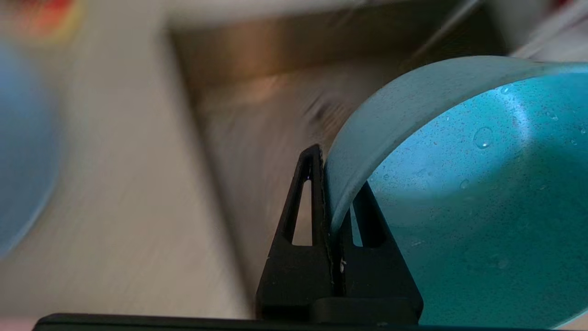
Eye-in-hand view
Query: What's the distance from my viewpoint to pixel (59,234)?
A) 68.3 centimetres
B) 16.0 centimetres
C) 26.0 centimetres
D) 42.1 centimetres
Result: C) 26.0 centimetres
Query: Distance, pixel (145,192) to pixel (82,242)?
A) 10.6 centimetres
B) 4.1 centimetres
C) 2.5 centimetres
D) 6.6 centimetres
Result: D) 6.6 centimetres
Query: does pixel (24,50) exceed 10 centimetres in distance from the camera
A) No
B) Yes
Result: B) Yes
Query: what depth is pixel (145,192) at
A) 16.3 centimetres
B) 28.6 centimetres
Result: B) 28.6 centimetres
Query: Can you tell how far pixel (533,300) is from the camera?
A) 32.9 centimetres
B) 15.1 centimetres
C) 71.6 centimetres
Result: B) 15.1 centimetres
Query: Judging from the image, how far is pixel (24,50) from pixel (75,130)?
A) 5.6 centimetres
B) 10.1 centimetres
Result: B) 10.1 centimetres
